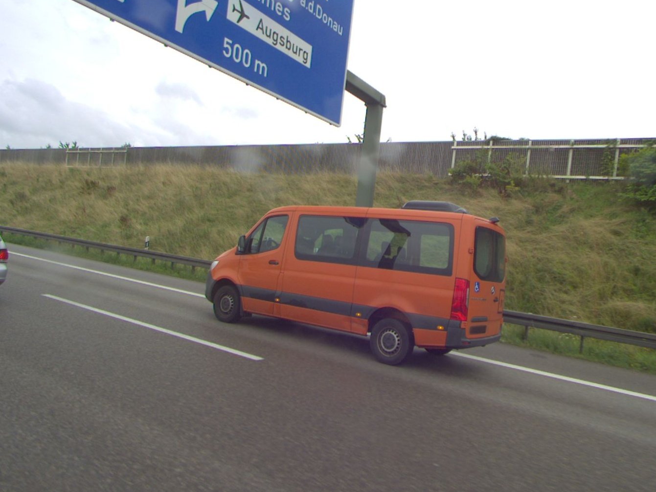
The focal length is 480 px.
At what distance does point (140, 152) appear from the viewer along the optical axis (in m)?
44.9

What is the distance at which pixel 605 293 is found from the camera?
1439cm

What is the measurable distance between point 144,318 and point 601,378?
8071 millimetres

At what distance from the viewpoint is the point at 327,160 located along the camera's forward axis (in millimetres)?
31885

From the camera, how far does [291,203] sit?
27.5m

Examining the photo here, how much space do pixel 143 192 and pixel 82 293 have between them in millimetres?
27470

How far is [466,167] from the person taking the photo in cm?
2376

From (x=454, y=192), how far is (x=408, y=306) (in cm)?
1766

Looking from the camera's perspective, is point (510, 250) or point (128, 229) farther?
point (128, 229)

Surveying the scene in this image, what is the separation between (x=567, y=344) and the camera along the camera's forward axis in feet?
36.9

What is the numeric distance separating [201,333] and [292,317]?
1.50m

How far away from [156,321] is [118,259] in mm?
14935

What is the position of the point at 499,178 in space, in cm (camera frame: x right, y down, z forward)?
(830, -314, 2260)

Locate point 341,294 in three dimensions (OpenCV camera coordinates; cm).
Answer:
(23, 76, 784)

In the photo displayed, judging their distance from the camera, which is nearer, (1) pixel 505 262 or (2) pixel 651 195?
(1) pixel 505 262

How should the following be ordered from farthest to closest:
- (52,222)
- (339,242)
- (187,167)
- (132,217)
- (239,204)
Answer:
(187,167) > (52,222) > (132,217) > (239,204) > (339,242)

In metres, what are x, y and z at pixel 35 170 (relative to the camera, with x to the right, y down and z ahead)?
(-28.83, -7.15, 52.17)

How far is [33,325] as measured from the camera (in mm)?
7247

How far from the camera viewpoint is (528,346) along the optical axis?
260 inches

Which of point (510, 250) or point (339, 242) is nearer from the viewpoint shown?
point (510, 250)

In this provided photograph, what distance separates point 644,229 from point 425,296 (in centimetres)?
1411

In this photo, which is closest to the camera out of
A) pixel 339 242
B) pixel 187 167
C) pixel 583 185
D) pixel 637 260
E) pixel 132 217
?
pixel 339 242

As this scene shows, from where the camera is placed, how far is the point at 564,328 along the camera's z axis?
1090 cm
